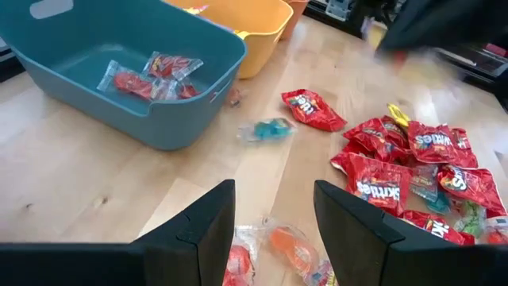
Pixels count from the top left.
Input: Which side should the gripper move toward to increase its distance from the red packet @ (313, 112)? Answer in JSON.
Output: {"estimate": "left"}
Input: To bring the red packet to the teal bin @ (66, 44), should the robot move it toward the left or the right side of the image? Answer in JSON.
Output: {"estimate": "left"}
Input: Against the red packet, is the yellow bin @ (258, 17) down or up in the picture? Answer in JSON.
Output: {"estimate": "up"}
